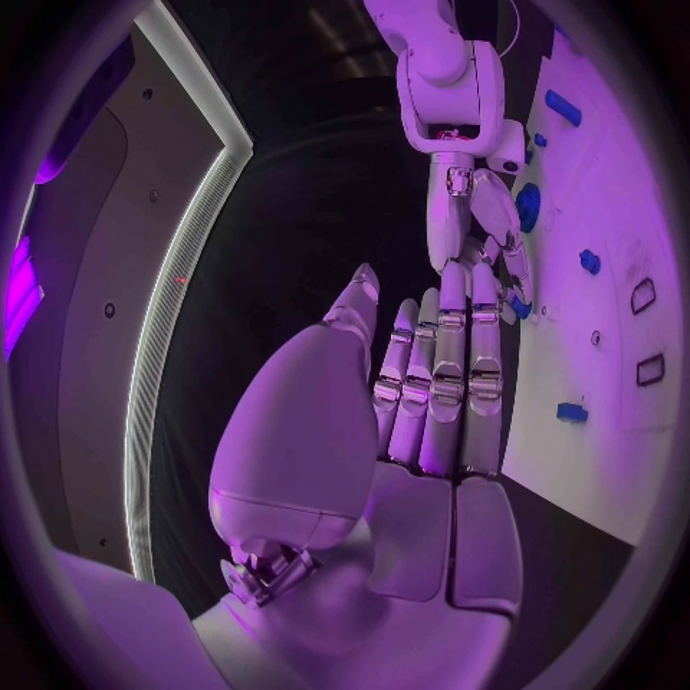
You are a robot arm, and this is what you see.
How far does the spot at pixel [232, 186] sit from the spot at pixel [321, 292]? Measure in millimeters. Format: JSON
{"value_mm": 1189}
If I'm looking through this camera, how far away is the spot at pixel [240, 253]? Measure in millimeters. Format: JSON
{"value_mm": 836}
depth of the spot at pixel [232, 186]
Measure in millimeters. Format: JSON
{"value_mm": 1095}
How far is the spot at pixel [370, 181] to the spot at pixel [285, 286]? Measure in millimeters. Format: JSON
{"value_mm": 470}
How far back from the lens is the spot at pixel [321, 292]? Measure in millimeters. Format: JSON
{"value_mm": 628}
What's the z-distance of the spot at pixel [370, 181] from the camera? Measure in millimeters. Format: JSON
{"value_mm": 672}
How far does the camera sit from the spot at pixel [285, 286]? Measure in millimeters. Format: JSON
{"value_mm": 685}
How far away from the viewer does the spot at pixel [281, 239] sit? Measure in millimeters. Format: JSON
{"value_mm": 758}
